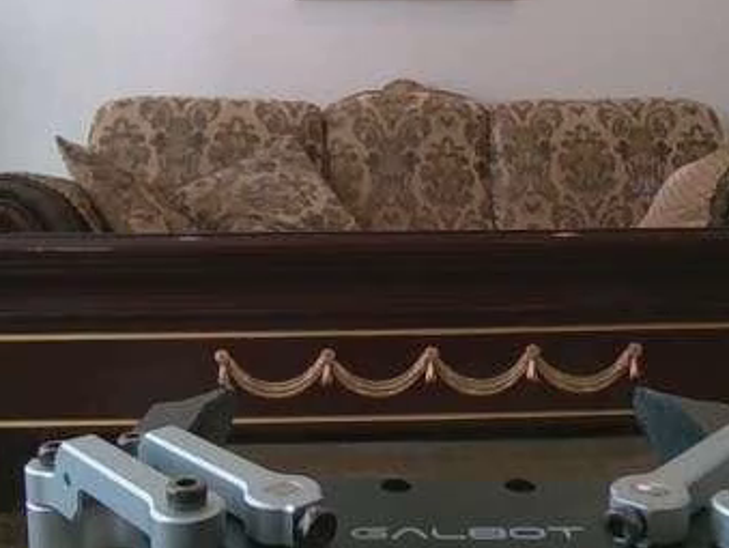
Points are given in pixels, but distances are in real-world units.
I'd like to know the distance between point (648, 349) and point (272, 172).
Going straight from point (648, 349) to point (272, 172) covers 1.75 m.
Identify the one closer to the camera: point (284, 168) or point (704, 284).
Comparing how far point (284, 168) and point (704, 284) are from the camera, the nearer is point (704, 284).
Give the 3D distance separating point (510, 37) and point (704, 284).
From point (510, 37) to point (704, 284) it is 2.24 m.
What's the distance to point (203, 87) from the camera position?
Measured from the camera, point (203, 87) is 2.97 m away.
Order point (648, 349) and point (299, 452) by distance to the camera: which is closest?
In the comparison between point (648, 349) and point (299, 452), the closer to the camera is point (648, 349).
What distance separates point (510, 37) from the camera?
The depth at point (510, 37) is 2.95 m.
